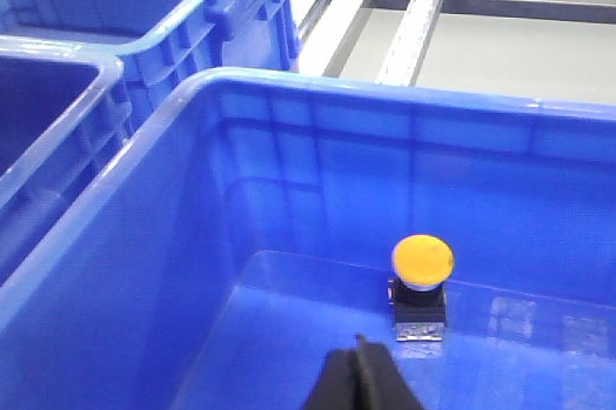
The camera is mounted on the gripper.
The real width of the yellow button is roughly 4 cm.
